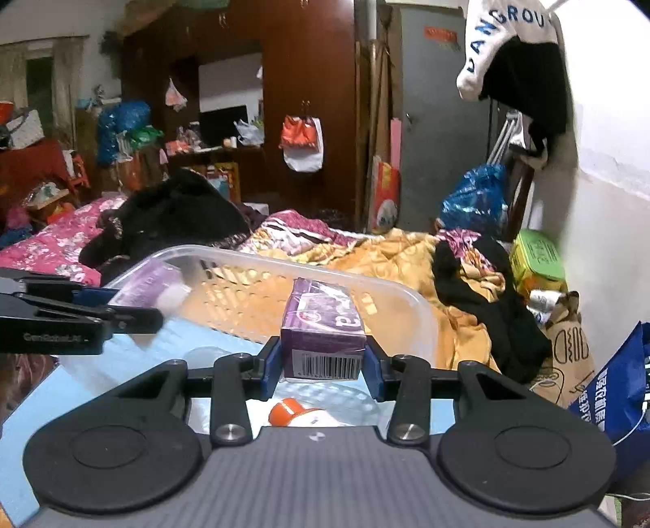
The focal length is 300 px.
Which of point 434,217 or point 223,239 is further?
point 434,217

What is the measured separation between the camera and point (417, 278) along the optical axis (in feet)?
3.171

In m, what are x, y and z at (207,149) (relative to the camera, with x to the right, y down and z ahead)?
(-1.089, -1.162, 2.575)

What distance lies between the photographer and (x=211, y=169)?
8.399ft

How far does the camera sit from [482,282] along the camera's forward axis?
913mm

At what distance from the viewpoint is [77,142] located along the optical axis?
233.2cm

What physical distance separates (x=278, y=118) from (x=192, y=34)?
129.4cm

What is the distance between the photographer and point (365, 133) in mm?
2241

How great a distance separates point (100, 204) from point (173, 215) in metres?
1.038

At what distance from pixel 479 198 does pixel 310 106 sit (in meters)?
1.492

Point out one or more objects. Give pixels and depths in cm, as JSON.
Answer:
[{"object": "orange-patterned blanket", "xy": [406, 251], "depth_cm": 107.0}]

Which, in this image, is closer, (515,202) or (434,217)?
(515,202)

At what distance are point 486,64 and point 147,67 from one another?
10.274 feet

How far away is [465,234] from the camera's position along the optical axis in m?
1.121

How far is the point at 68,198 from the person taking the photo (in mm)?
2036

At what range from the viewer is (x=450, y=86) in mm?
1940

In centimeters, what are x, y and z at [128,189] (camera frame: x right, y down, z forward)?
(-186.6, -80.2, 242.6)

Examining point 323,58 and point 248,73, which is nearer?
point 323,58
